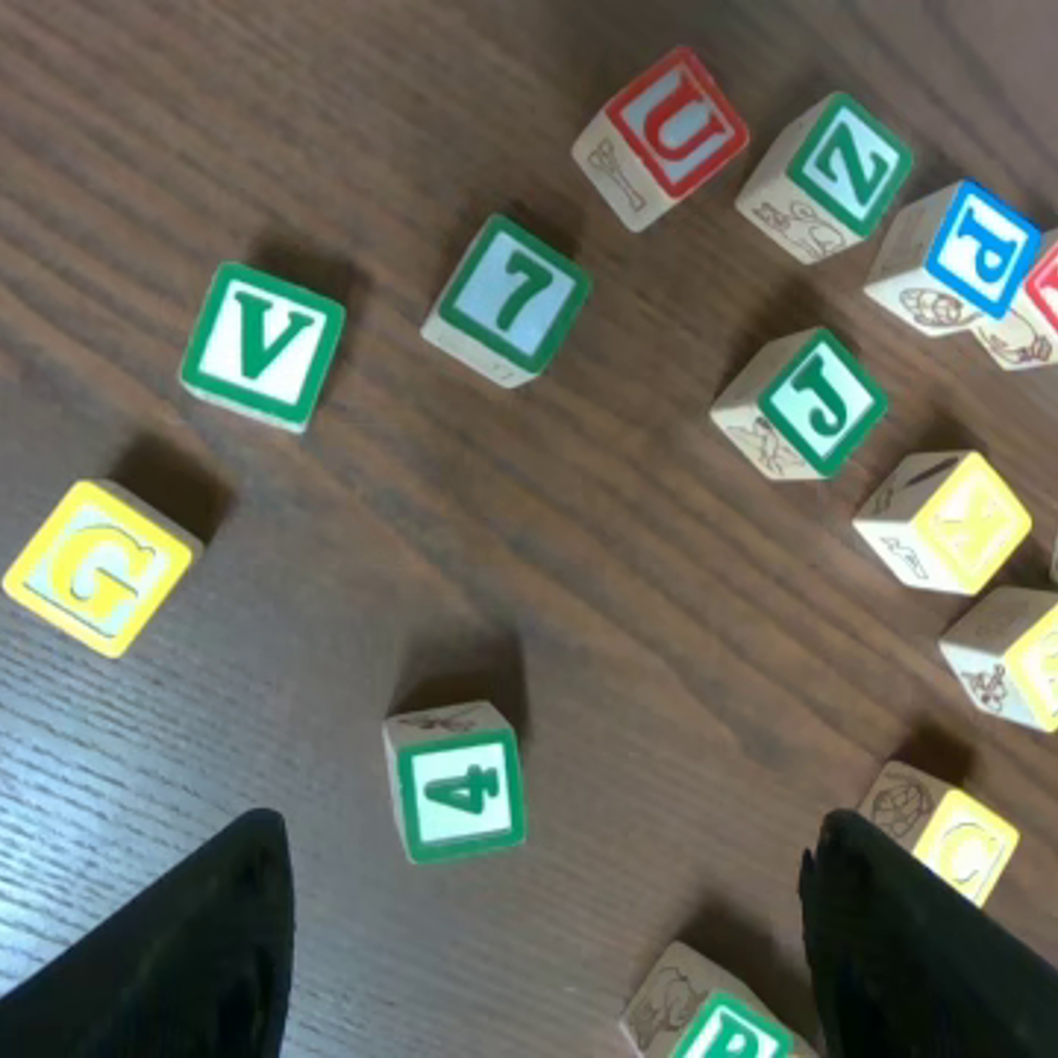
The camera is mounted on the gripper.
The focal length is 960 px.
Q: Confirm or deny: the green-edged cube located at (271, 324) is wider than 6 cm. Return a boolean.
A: false
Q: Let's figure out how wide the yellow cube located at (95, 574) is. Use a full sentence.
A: Edge to edge, the yellow cube located at (95, 574) spans 3.0 cm.
